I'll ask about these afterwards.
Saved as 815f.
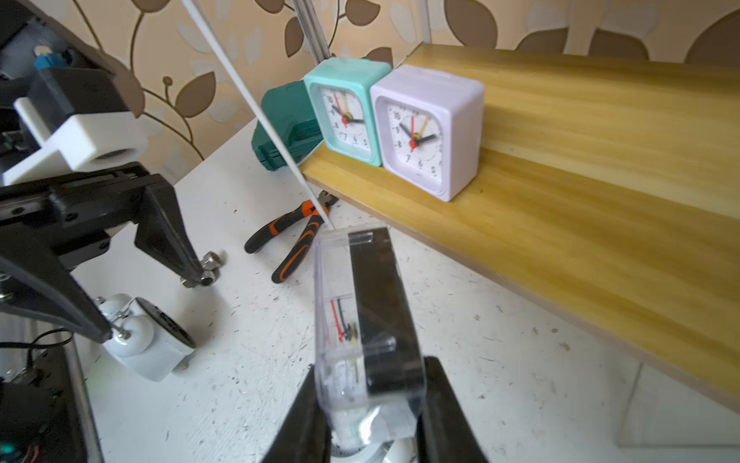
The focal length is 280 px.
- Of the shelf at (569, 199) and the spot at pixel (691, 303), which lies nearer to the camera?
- the spot at pixel (691, 303)
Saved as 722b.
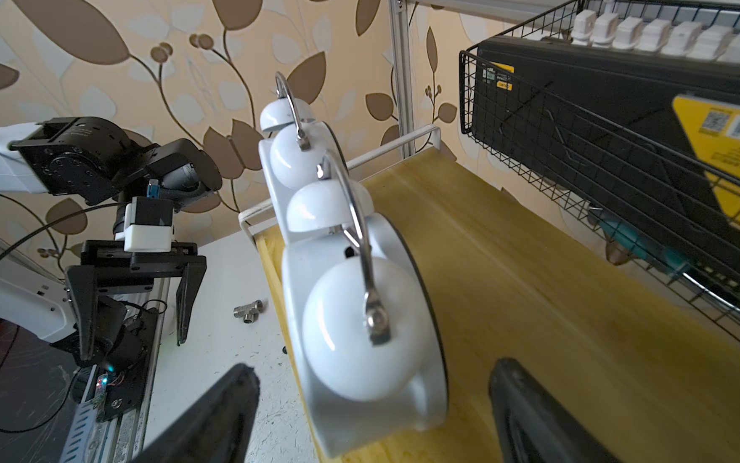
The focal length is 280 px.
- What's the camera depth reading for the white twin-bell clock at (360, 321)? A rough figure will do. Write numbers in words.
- eight centimetres
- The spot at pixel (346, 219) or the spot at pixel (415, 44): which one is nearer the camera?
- the spot at pixel (346, 219)
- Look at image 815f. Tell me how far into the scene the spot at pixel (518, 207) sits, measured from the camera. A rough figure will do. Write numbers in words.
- sixteen centimetres
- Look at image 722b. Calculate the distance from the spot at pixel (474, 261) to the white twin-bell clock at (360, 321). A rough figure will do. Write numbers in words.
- fourteen centimetres
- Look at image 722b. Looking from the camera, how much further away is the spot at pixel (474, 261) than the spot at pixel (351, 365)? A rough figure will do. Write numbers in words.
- twelve centimetres
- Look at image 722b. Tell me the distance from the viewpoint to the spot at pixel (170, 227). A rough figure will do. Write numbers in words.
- twenty-nine centimetres
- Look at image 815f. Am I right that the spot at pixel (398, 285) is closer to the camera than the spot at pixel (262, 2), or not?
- yes
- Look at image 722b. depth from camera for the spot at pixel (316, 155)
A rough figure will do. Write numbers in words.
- fourteen centimetres
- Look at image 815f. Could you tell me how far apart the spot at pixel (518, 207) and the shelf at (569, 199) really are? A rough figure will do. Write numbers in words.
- three centimetres
